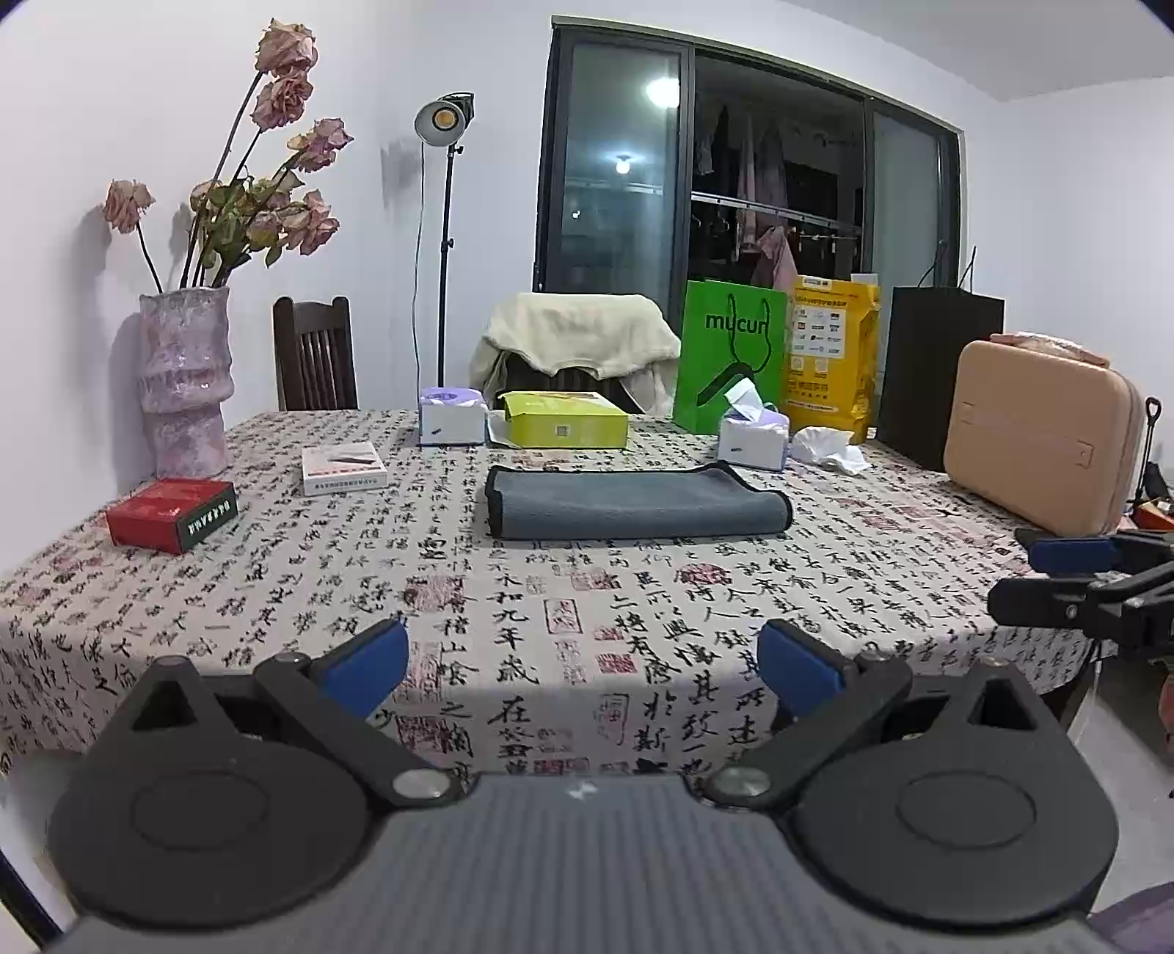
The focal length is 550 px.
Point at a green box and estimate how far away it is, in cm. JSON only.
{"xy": [563, 419], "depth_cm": 78.5}
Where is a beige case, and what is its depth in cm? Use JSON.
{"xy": [1043, 437], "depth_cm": 54.0}
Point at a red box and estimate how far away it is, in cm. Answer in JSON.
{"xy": [173, 514], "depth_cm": 38.8}
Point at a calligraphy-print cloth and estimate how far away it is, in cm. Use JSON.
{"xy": [514, 624], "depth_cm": 35.8}
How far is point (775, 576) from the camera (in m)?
0.45
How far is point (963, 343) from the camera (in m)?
0.74
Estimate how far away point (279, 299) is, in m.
0.98
